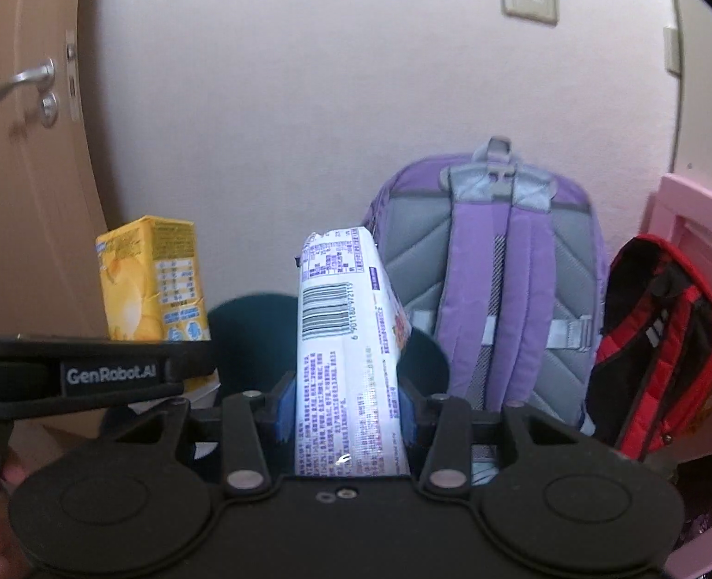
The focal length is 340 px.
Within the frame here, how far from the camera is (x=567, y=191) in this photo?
1.190 ft

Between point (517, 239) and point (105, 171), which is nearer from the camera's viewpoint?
point (517, 239)

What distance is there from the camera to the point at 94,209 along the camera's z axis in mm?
446

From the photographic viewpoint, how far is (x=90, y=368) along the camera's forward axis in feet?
0.28

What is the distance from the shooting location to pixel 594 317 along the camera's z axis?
1.208 feet

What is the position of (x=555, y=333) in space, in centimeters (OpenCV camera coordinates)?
(24.7, 5.2, 37.2)

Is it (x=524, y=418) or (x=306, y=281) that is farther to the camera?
(x=306, y=281)

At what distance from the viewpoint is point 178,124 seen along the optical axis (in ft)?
1.59

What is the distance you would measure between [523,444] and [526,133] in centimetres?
47.8

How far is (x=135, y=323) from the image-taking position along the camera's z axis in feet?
0.47

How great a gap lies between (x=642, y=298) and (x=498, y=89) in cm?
36.2

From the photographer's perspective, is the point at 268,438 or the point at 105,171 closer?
the point at 268,438

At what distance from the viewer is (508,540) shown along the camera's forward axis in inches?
1.50

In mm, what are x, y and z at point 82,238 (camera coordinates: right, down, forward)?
(-482, -95, 460)

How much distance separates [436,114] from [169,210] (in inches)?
19.71

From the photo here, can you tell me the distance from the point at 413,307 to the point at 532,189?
0.21m

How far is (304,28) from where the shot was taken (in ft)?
1.26

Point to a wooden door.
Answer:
[27, 170]

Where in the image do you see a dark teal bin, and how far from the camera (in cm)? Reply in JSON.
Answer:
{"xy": [245, 337], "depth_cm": 33.4}
